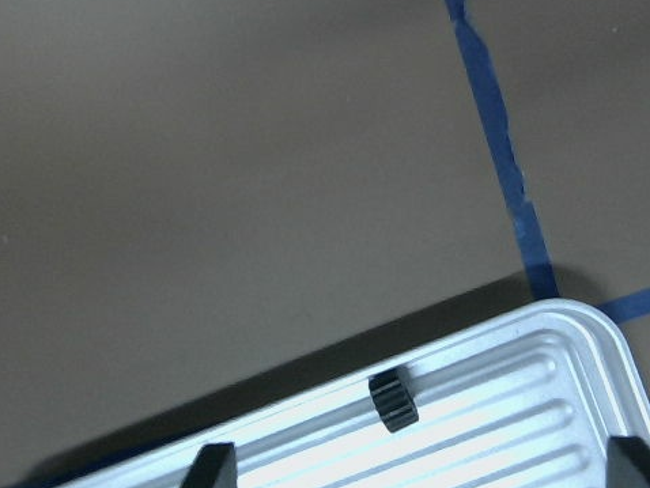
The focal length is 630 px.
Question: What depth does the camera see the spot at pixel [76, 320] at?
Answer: 24.3 cm

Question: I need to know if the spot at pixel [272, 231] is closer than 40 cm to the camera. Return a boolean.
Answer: True

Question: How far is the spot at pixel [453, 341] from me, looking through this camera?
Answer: 22.9 cm

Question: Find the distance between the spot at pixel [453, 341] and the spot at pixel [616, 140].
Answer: 9.3 cm

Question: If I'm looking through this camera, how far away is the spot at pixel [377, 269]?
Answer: 23.1 cm

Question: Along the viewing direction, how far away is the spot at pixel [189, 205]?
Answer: 23.4 cm

